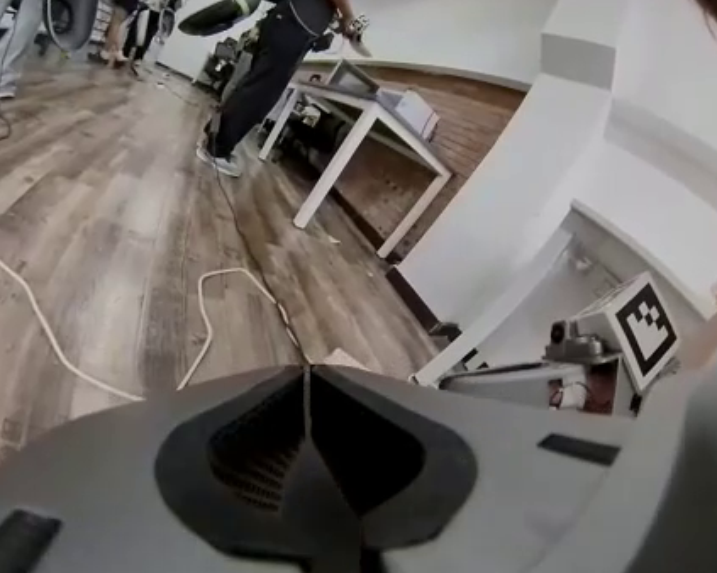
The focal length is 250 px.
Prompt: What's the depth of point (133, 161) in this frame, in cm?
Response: 71.3 centimetres, roughly.

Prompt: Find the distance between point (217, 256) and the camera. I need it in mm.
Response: Approximately 720 millimetres.

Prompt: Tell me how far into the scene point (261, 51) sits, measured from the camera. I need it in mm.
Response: About 889 millimetres.

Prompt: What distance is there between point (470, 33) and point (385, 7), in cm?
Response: About 168.7 centimetres apart.

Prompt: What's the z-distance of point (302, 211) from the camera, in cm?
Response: Roughly 126.9 centimetres from the viewpoint.

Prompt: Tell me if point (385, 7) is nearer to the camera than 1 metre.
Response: no

